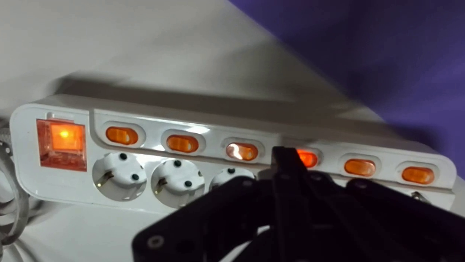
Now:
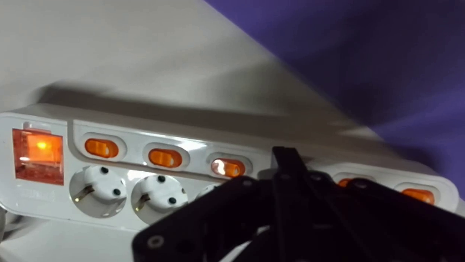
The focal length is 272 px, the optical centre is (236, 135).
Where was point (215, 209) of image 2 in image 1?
on the gripper
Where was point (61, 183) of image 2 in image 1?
[84, 170]
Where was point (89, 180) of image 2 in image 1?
[109, 166]
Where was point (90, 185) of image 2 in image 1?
[110, 171]
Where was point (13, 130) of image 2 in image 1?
[37, 120]
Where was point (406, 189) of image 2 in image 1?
[407, 167]
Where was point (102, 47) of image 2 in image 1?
[116, 37]
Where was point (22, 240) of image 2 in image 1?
[43, 225]
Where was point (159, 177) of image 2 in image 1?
[175, 162]
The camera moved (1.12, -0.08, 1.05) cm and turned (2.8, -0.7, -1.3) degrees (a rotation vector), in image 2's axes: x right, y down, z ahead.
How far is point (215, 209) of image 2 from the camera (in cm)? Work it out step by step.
Match in image 1: it moves with the camera, so can't triangulate
Depth ≈ 10.1 cm
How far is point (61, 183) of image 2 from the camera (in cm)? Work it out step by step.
Match in image 1: (84, 170)
Lens distortion: small
With the camera's turn undone = (84, 170) rotated by (-2.8, 0.7, 1.3) degrees = (86, 180)
Parallax in x = 86 − 61 = 25 px
Pixels from centre = 86 − 236 = -150 px
Depth = (focal length × move right − pixels from centre × move ahead) ÷ parallax = (272 × 1.12 − (-150) × 1.05) ÷ 25 = (304.64 − (-157.5)) ÷ 25 = 462.14 ÷ 25 = 18.5 cm
